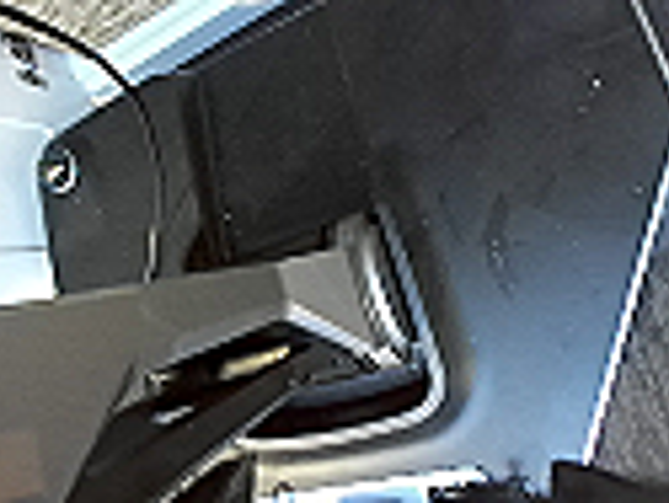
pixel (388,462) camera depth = 15.9 inches
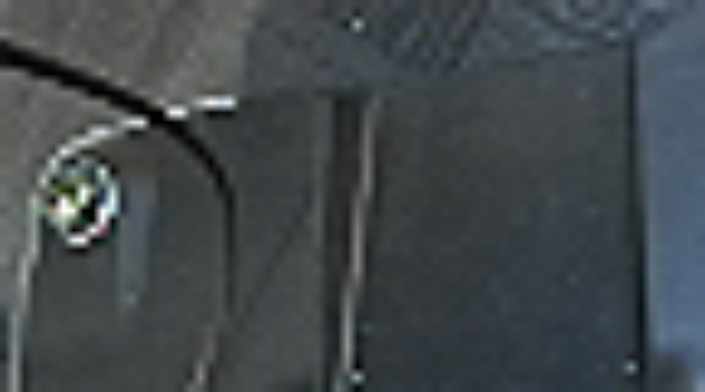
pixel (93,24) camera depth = 39.8 inches
